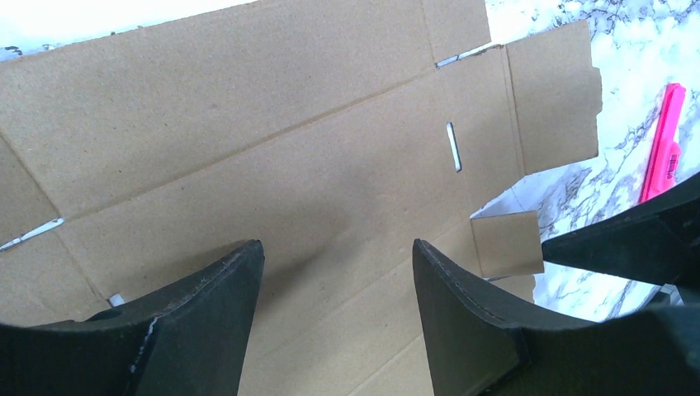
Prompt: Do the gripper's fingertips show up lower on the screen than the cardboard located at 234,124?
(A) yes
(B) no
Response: A

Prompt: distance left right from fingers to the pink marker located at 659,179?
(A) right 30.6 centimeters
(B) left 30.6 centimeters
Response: A

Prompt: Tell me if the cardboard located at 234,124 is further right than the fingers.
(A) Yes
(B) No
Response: B

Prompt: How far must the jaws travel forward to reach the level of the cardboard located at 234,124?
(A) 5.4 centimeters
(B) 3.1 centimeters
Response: B

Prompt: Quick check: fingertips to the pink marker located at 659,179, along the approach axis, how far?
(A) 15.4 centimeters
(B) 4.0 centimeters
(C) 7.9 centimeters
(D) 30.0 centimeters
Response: A

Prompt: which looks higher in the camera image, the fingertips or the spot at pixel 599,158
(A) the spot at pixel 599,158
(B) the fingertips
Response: A

